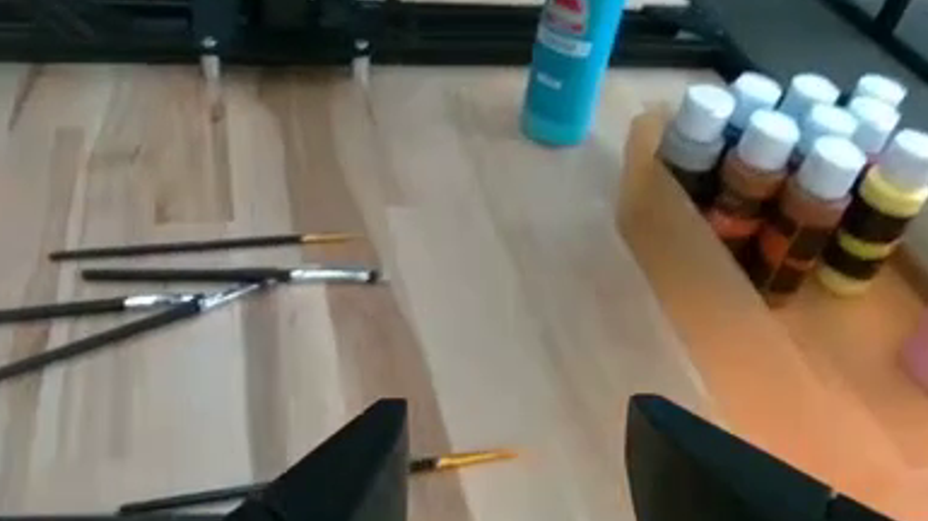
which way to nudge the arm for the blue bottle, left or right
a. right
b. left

a. right

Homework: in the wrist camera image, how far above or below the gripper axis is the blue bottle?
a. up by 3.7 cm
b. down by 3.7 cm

a. up by 3.7 cm

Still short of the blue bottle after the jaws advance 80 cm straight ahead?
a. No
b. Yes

a. No

